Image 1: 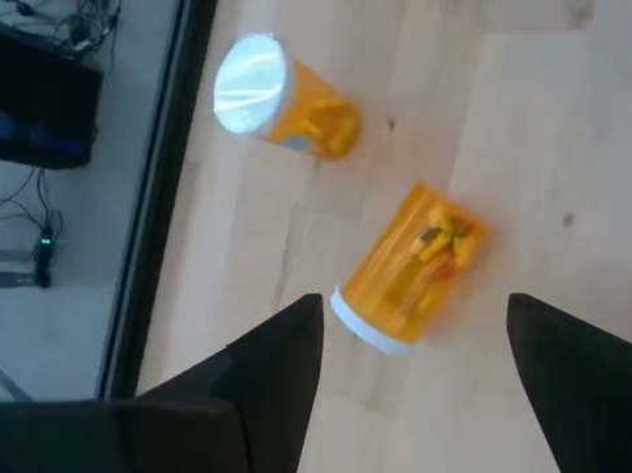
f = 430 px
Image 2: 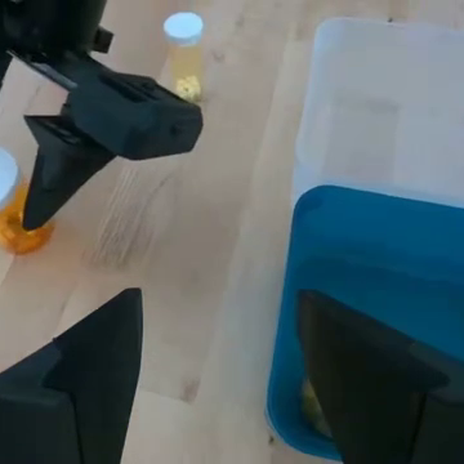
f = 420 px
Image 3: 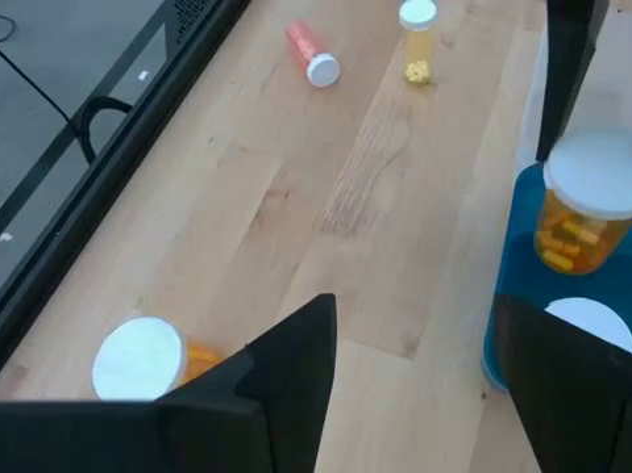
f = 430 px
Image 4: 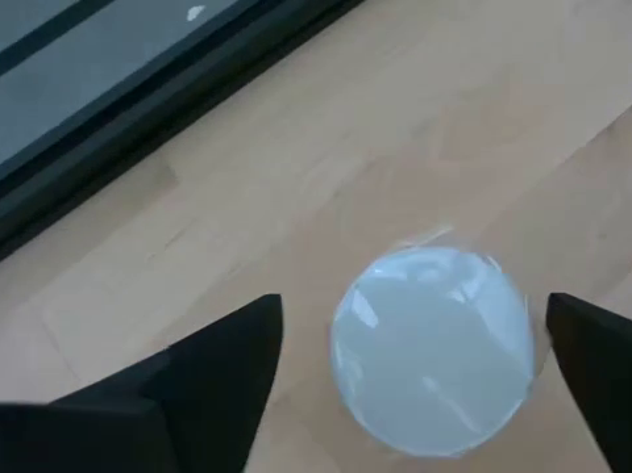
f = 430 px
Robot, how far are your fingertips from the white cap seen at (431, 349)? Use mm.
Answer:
19 mm.
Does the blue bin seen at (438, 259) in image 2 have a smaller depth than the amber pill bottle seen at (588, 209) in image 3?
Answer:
Nope.
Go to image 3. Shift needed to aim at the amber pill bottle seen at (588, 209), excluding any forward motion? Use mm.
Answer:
Right: 70 mm / up: 11 mm.
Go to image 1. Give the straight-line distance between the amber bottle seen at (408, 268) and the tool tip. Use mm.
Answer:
63 mm.
